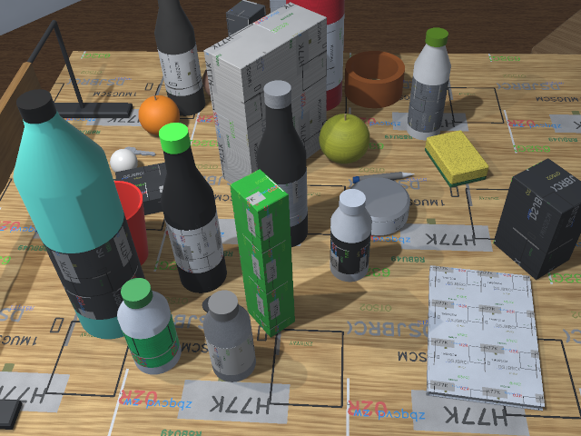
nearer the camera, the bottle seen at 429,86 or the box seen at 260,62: The box.
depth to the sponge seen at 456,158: 91 cm.
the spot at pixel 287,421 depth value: 67 cm.
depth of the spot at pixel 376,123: 102 cm.
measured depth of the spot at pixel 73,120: 105 cm.
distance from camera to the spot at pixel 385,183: 87 cm.
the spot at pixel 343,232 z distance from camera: 74 cm.
